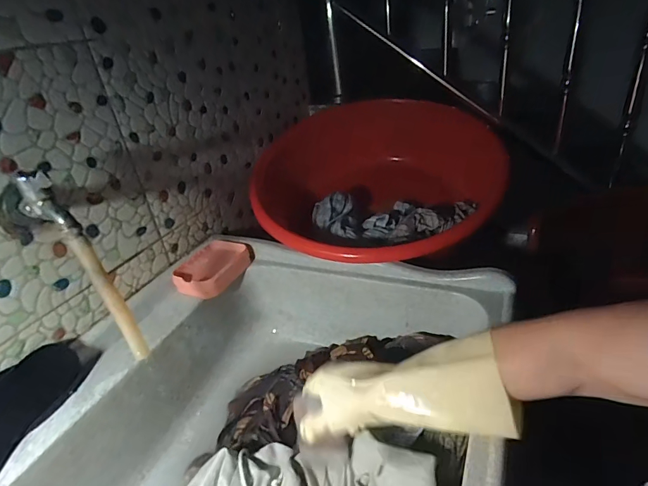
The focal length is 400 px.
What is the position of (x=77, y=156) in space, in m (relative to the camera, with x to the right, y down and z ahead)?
(-0.320, -0.113, 0.564)

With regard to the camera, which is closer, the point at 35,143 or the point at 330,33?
the point at 35,143

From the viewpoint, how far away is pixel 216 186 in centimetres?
81.3

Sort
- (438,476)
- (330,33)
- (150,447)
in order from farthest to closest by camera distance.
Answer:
(330,33), (150,447), (438,476)

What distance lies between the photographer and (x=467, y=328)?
61.4 cm

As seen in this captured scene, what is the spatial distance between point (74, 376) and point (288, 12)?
90.6cm

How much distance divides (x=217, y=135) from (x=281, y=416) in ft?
1.698

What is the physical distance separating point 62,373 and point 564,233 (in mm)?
1064

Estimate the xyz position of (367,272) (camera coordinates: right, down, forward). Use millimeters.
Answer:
(75, 49, 670)

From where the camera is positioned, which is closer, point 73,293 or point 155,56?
point 73,293

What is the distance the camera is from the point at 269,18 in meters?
0.916

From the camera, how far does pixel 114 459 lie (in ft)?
1.835

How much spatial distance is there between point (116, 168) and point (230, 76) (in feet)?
1.044

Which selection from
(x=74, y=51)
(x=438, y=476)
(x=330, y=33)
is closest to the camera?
(x=438, y=476)

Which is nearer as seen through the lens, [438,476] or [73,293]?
[438,476]

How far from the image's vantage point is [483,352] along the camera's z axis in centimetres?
38.5

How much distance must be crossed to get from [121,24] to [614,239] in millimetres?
1106

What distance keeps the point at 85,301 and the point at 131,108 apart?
28.6cm

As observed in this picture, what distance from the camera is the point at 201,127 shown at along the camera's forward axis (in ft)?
2.465

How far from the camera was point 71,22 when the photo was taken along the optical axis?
53.5cm

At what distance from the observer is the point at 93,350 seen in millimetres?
591

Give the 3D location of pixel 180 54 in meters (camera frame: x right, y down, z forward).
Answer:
(-0.235, -0.313, 0.695)

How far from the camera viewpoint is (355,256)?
667 millimetres
